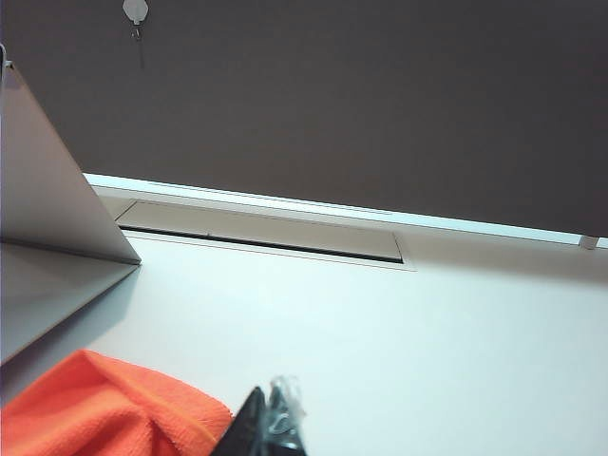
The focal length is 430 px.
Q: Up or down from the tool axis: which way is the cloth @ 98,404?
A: Down
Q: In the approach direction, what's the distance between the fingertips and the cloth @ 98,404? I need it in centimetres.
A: 8.3 cm
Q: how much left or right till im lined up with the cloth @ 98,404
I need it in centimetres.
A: Left by 10.5 cm
